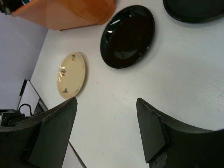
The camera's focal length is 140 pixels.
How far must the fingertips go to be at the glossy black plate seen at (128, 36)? 222 mm
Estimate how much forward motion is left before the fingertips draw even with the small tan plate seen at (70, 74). 237 mm
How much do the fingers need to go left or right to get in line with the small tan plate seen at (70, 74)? left: 133 mm
